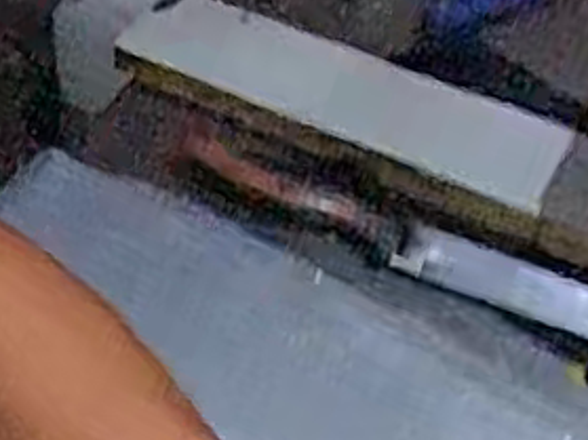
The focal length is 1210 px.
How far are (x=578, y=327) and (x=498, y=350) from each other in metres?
0.043

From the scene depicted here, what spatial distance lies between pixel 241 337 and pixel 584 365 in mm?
170

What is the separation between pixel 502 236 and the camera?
631 mm

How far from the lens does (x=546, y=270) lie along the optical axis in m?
0.629

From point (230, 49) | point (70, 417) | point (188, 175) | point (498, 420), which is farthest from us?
point (230, 49)

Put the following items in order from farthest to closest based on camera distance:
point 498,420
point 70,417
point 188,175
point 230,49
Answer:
point 230,49 → point 188,175 → point 498,420 → point 70,417

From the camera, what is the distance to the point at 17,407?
34.6cm

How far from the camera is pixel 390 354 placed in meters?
0.598

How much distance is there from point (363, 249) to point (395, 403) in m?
0.085

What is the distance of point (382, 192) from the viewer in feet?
2.094

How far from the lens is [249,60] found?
757 millimetres

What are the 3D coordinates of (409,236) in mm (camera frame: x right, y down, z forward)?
(59, 9, 630)

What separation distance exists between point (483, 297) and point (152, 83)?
0.743ft

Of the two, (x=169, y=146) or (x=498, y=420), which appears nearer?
(x=498, y=420)

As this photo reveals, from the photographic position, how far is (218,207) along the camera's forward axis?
64.7cm

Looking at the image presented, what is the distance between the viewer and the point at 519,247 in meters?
0.632

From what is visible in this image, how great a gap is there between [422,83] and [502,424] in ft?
0.718

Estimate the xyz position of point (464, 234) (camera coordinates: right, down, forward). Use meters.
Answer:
(0.087, 0.008, 0.632)

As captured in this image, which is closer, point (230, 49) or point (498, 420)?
point (498, 420)

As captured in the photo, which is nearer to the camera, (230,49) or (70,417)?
(70,417)

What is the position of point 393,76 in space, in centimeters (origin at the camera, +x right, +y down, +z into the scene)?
(5.6, -8.2, 71.1)

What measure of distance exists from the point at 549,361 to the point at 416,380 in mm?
67

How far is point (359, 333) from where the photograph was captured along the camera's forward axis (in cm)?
60.3
